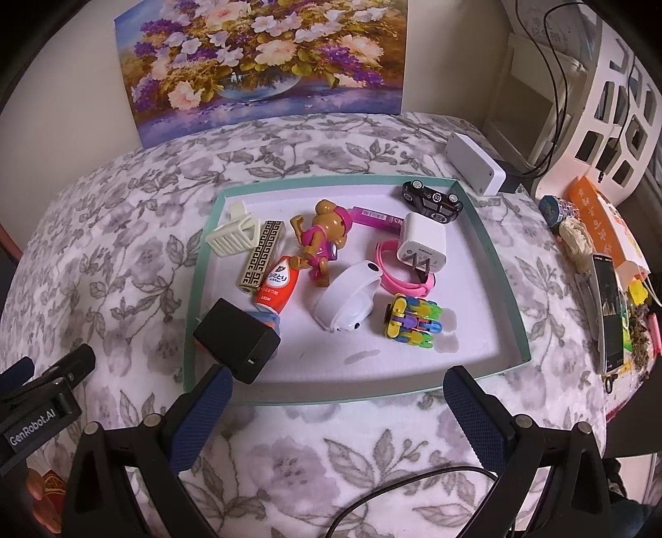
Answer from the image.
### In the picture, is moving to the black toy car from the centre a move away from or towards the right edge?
towards

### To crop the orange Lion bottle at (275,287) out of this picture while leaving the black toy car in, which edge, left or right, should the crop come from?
left

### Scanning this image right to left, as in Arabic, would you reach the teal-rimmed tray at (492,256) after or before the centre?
before

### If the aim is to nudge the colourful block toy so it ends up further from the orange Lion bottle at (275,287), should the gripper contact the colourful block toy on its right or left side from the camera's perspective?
left

